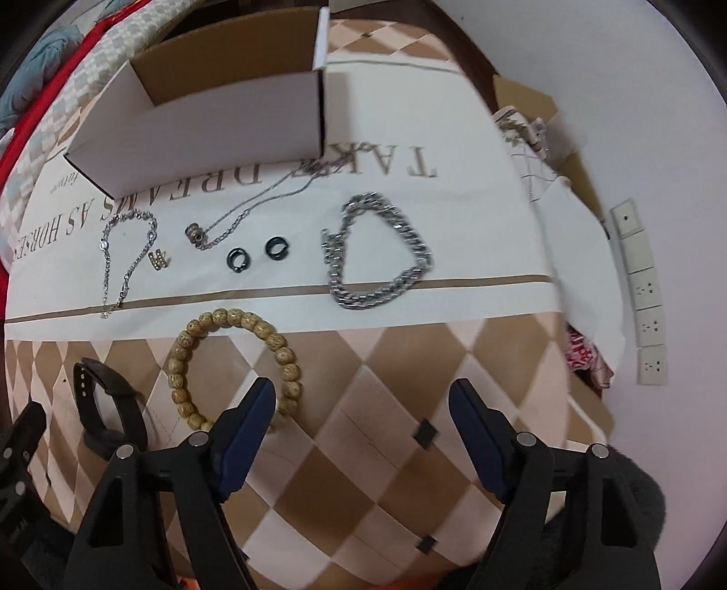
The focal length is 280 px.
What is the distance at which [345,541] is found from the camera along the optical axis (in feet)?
0.409

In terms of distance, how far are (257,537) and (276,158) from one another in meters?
0.241

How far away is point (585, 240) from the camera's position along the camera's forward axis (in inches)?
18.03

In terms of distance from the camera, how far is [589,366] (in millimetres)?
435

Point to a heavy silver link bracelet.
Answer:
[381, 254]

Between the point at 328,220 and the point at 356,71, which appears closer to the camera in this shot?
the point at 328,220

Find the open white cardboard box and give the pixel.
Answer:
(204,118)

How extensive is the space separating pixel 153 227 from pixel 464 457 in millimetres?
247

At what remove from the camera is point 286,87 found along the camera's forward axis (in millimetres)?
102

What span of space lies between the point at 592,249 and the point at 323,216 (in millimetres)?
613

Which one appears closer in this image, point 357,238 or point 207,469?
point 207,469

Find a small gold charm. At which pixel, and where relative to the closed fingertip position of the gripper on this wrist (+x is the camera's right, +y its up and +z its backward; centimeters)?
[159,261], offset (-13.0, 6.6, -1.4)

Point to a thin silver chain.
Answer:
[129, 254]

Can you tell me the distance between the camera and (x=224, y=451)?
6.6cm

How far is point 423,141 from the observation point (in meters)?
0.175

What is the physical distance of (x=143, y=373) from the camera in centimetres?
13.1

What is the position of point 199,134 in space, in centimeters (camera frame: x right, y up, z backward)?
(-9.4, 10.1, -11.9)

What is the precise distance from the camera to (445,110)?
18.5cm

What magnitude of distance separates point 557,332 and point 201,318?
219 mm

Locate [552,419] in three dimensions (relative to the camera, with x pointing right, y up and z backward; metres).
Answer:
(0.124, -0.072, -0.141)

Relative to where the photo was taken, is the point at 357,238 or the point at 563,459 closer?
the point at 563,459

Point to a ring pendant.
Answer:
[236,218]

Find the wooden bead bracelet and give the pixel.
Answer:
(231, 368)
